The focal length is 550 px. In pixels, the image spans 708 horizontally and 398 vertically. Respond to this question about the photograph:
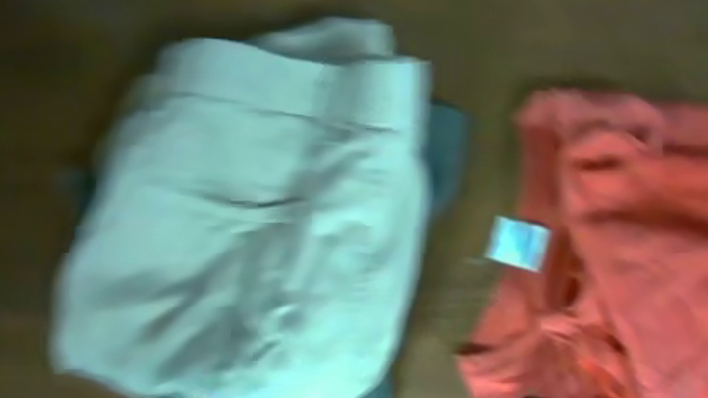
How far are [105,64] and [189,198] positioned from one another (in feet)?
0.744

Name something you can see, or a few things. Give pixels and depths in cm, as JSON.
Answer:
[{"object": "folded cream garment", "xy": [248, 218], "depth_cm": 40.5}]

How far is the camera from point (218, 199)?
1.318ft

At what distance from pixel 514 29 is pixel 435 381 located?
0.276 m

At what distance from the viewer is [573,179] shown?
357mm

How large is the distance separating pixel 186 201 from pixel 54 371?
0.887 ft

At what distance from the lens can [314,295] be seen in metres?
0.358

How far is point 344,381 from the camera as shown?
368 millimetres

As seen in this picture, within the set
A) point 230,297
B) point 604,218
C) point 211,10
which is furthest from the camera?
point 211,10

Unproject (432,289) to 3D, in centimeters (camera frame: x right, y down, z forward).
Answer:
(6.1, 7.0, 41.9)

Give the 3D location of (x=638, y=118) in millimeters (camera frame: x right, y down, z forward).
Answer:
(190, -53, 364)

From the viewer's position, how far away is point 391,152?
35.2 cm

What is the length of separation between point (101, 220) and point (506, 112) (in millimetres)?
306

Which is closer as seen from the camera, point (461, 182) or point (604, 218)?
point (604, 218)

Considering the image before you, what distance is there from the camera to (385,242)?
364 mm

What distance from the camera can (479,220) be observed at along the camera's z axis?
0.414 m

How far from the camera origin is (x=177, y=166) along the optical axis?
0.391 m

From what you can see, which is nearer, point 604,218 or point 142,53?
point 604,218
